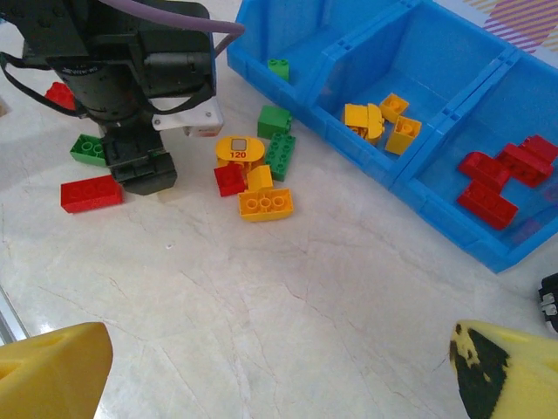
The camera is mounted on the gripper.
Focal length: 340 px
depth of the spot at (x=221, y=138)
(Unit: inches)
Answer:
17.4 in
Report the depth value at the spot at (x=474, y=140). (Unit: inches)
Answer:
19.7 in
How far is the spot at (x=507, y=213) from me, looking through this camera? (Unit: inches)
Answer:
16.5 in
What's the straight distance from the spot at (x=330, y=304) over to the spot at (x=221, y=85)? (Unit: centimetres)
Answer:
36.3 cm
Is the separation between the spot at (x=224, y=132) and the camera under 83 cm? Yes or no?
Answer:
Yes
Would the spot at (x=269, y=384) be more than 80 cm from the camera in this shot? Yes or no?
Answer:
No
